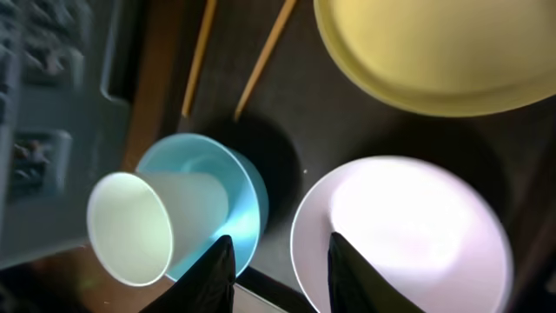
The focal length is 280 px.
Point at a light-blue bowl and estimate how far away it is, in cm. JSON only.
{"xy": [186, 152], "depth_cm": 23.6}
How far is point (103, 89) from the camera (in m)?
0.261
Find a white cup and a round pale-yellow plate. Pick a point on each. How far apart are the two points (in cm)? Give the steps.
White cup: pixel (148, 235), depth ≈ 21.7 cm
Round pale-yellow plate: pixel (453, 57), depth ≈ 18.6 cm
Difference across the image ≈ 25.1 cm
Depth difference = 21.7 − 18.6 = 3.1 cm
Distance = √(difference across the image² + depth difference²) = √(25.1² + 3.1²) = 25.3 cm
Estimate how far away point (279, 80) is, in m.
0.231
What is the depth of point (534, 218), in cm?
17.6
